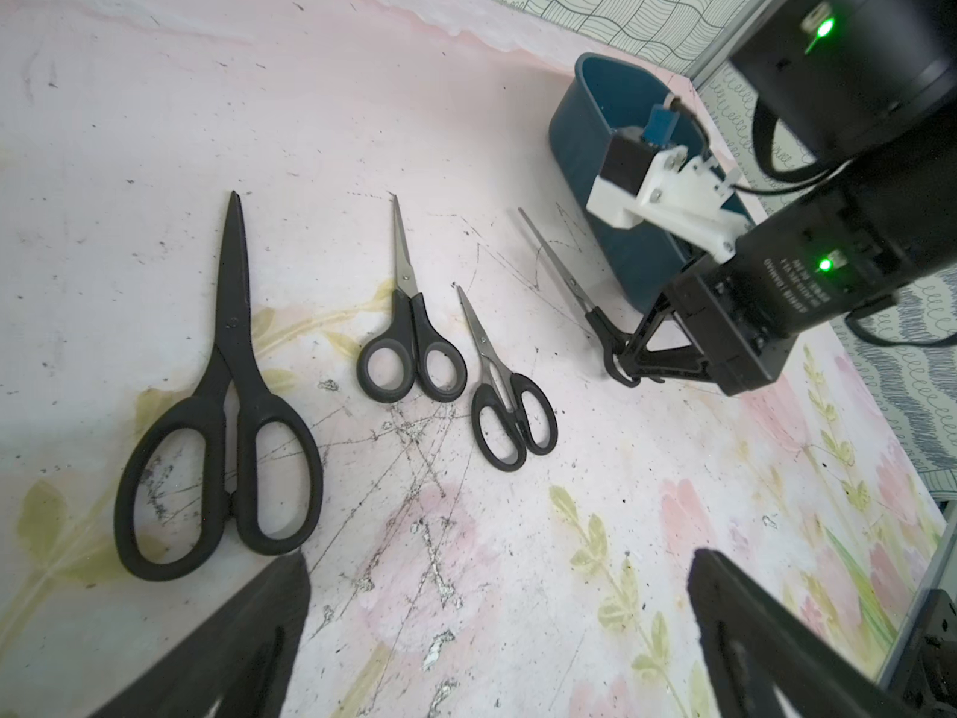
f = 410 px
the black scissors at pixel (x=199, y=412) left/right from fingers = Left 0.126 metres
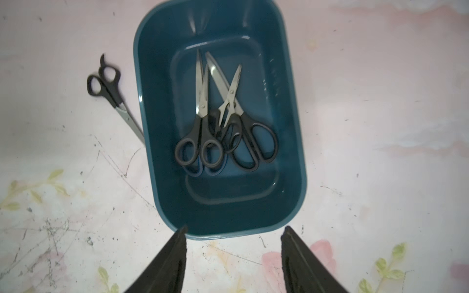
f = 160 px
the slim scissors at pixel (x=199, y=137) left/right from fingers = Left 0.045 metres
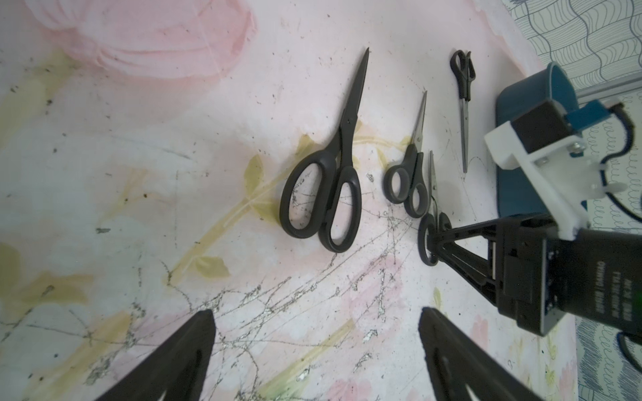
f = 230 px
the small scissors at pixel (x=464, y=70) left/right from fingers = Right 0.198 metres
